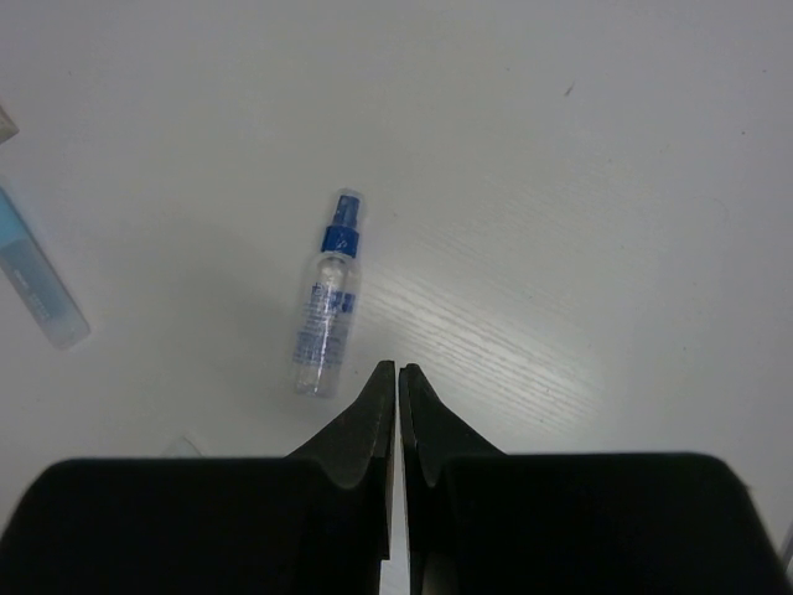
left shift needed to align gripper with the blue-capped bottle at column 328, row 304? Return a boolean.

true

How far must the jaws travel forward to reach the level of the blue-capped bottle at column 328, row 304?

11.2 cm

